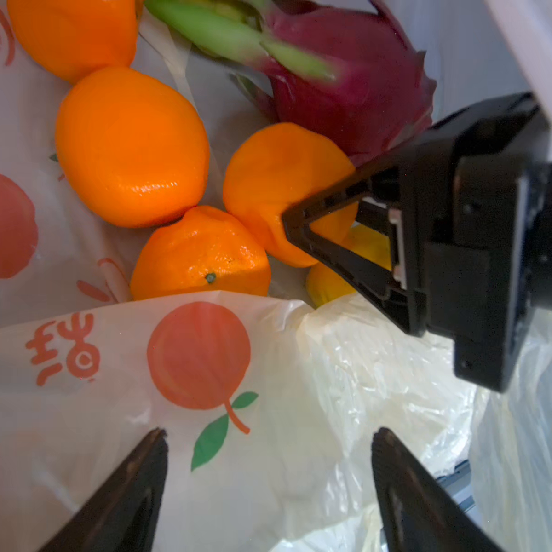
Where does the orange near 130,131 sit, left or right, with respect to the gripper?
Left.
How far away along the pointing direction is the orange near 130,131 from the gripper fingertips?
91 millimeters.
